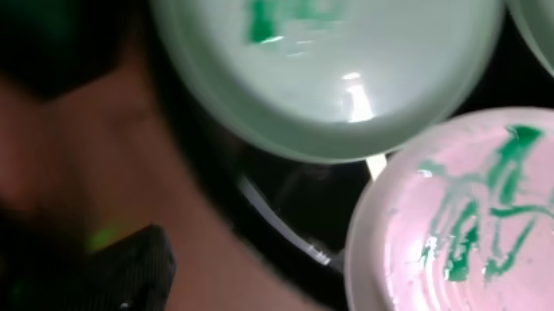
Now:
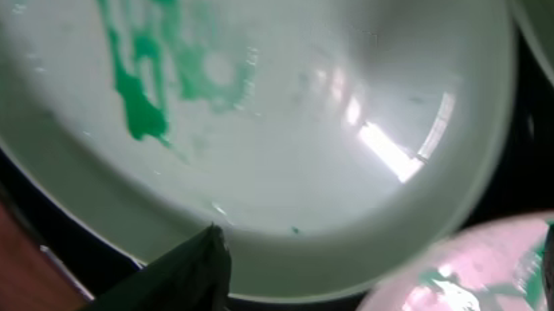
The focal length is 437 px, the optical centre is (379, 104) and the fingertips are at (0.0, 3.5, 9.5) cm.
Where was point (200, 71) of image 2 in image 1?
[310, 1]
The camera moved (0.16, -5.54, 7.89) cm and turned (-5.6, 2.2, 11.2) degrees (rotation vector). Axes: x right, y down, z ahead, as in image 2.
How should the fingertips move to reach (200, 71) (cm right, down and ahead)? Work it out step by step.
Same point in image 1: (310, 1)
Lens distortion: small
Without the rotation = (310, 1) rotated by (5.6, -2.2, -11.2) degrees = (267, -28)
Parallax in y = -28 - 71 = -99 px
Pixels from centre = -28 - 104 = -132 px
Depth = (focal length * move down - pixels from centre * move ahead) / parallax = (437 * (-5.54) - (-132) * 7.89) / (-99) = (-2420.98 - (-1041.48)) / (-99) = -1379.5 / (-99) = 13.9 cm
Right of the camera = (x - centre x) * depth / focal length = (200 - 379) * 13.9 / 437 = -5.7 cm
Down from the camera = (y - centre y) * depth / focal length = (71 - 104) * 13.9 / 437 = -1.0 cm
From the fingertips = (right, down, depth) - fingertips = (-5.7, -1.0, 13.9) - (0.0, 3.5, 9.5) = (-5.7, -4.5, 4.4) cm
Is that point where the fingertips would close? no
